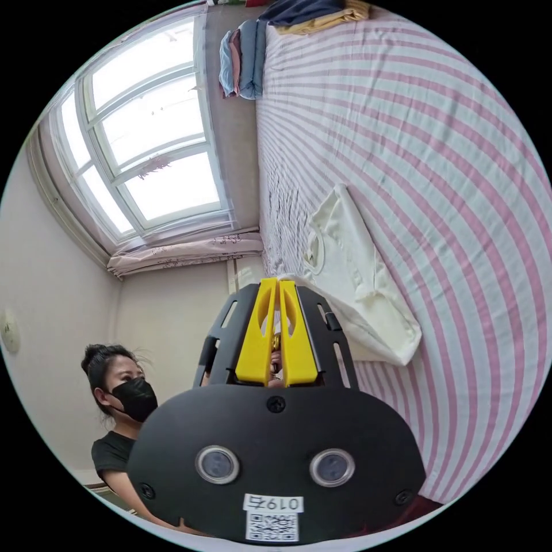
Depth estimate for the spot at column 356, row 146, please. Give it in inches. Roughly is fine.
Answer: 8 in.
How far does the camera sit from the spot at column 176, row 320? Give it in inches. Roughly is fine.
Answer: 66 in.
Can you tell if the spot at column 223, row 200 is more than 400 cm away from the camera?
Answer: No.
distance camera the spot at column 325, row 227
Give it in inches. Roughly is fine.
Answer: 15 in.
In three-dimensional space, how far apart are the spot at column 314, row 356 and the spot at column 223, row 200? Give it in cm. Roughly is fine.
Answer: 217 cm.
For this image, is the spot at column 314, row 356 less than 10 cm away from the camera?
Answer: Yes.
